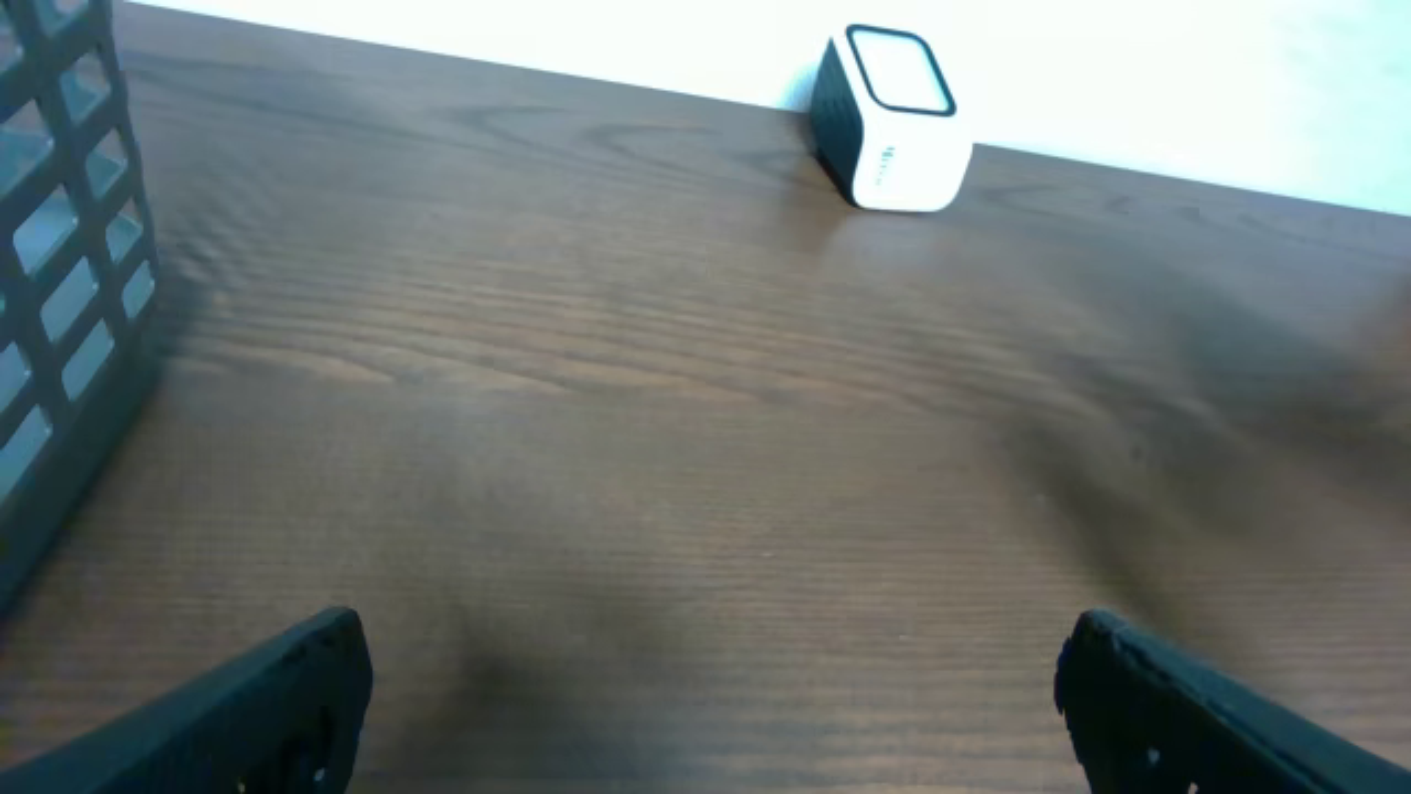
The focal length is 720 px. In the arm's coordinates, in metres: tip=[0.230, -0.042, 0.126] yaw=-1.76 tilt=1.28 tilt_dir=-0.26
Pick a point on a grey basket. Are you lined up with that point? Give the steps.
Grey basket: at (76, 217)
Going straight down, the gripper lands: below the image
Gap right in the image ≈ -0.168 m
Gap up in the image ≈ 0.127 m
Image right, in the arm's axes = (cos(yaw), sin(yaw)) = (cos(-1.76), sin(-1.76)) = (-0.188, -0.982)
Image up, in the arm's axes = (-sin(yaw), cos(yaw)) = (0.982, -0.188)
Move = gap right × image right + gap up × image up = -0.168 × (-0.188, -0.982) + 0.127 × (0.982, -0.188) = (0.156, 0.141) m
New position = tip + move = (0.230, -0.042) + (0.156, 0.141) = (0.386, 0.099) m
Length of the move = √(0.156² + 0.141²) = 0.210 m
Lined up (within 0.02 m)? 0.210 ≥ 0.02, so no
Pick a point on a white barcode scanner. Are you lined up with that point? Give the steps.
White barcode scanner: at (889, 131)
Going straight down, the gripper lands: below the image
Gap right in the image ≈ 0.133 m
Gap up in the image ≈ 0.411 m
Image right, in the arm's axes = (cos(yaw), sin(yaw)) = (cos(-1.76), sin(-1.76)) = (-0.188, -0.982)
Image up, in the arm's axes = (-sin(yaw), cos(yaw)) = (0.982, -0.188)
Move = gap right × image right + gap up × image up = 0.133 × (-0.188, -0.982) + 0.411 × (0.982, -0.188) = (0.379, -0.208) m
New position = tip + move = (0.230, -0.042) + (0.379, -0.208) = (0.609, -0.250) m
Length of the move = √(0.379² + (-0.208)²) = 0.432 m
Lined up (within 0.02 m)? 0.432 ≥ 0.02, so no
